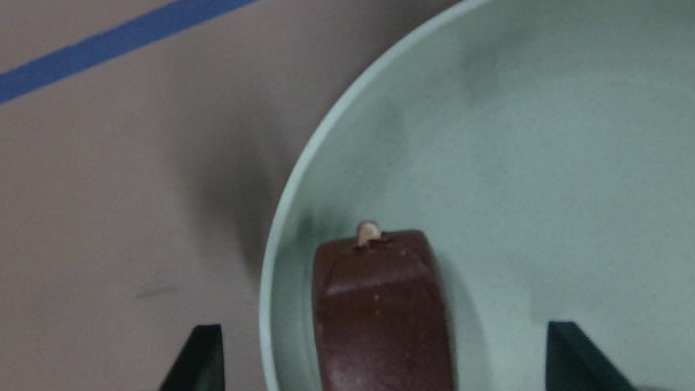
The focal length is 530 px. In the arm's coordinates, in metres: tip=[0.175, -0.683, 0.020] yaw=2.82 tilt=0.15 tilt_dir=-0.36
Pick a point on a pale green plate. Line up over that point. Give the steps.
Pale green plate: at (526, 131)
Spot straight below the gripper: (380, 335)
Gap right in the picture ≈ 0.043 m
Gap up in the picture ≈ 0.061 m
Picture right, in the arm's axes = (cos(yaw), sin(yaw)) = (cos(2.82), sin(2.82)) = (-0.949, 0.316)
Picture up, in the arm's axes = (-sin(yaw), cos(yaw)) = (-0.316, -0.949)
Move = gap right · picture right + gap up · picture up = 0.043 · (-0.949, 0.316) + 0.061 · (-0.316, -0.949) = (-0.060, -0.044) m
Goal = tip + move = (0.175, -0.683) + (-0.060, -0.044) = (0.115, -0.727) m
Distance to move = √((-0.060)² + (-0.044)²) = 0.074 m
Already lined up (within 0.02 m)? 0.074 ≥ 0.02, so no
